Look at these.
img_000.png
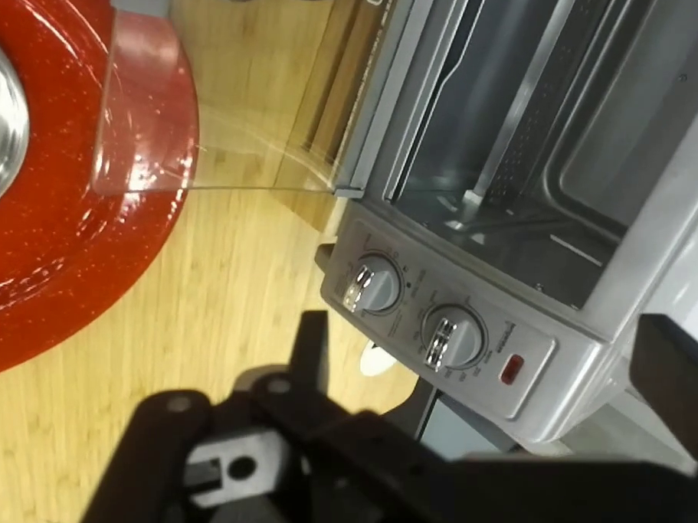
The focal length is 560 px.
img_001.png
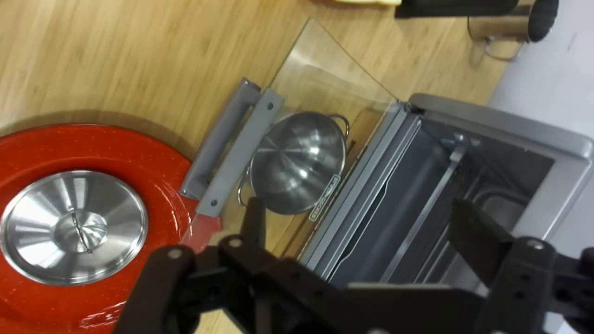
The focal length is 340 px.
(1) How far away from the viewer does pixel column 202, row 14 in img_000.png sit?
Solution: 12.5in
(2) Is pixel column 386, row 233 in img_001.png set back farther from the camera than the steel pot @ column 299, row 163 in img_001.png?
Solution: Yes
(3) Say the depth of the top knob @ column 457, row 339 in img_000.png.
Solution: 12.7in
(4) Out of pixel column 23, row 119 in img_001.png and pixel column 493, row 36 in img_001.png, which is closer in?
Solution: Pixel column 23, row 119 in img_001.png
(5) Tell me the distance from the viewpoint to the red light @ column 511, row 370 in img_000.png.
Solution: 12.5in
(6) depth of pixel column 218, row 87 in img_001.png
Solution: 14.5in
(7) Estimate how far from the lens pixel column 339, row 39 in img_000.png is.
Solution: 14.4in
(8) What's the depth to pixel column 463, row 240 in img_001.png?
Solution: 5.8in
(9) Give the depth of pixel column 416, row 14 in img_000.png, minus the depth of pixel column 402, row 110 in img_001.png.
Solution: -4.0in
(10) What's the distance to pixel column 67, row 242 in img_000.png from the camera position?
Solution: 13.2in
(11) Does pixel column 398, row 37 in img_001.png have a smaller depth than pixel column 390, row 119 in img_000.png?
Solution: No
